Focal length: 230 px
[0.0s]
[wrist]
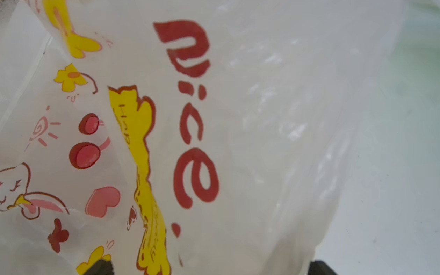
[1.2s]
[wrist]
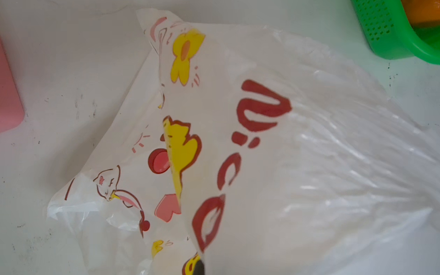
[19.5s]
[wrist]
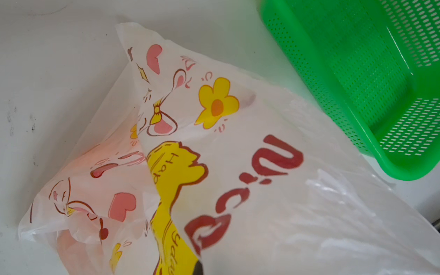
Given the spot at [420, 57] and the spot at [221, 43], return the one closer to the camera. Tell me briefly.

The spot at [221, 43] is closer.

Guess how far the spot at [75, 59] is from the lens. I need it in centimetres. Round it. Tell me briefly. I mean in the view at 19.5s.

It's 31 cm away.

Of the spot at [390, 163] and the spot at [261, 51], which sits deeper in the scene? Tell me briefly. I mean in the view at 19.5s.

The spot at [261, 51] is the more distant one.

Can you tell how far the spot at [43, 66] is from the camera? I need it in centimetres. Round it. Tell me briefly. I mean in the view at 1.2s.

34 cm.

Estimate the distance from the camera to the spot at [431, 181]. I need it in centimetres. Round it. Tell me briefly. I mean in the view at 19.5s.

That's 48 cm.

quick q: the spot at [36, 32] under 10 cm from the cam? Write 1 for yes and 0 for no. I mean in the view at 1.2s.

0

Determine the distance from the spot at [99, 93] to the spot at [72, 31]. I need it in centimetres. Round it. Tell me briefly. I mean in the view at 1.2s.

Approximately 10 cm.

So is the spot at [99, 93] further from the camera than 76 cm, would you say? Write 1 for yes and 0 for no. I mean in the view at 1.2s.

0

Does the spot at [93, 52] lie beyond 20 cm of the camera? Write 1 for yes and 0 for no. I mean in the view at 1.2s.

1

